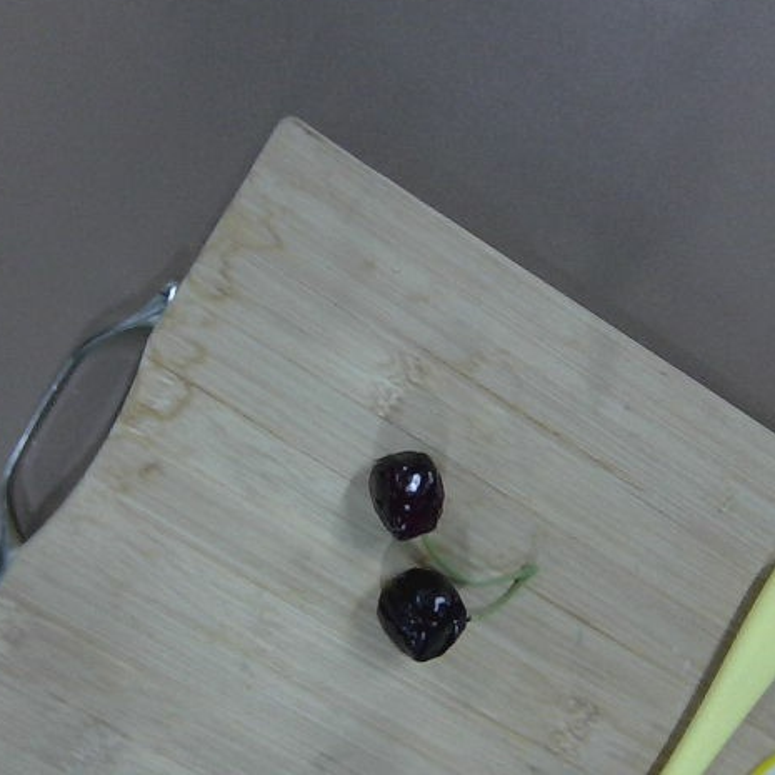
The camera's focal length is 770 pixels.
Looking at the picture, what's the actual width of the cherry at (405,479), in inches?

0.8 in

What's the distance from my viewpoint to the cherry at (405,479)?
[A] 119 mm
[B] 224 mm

[B]

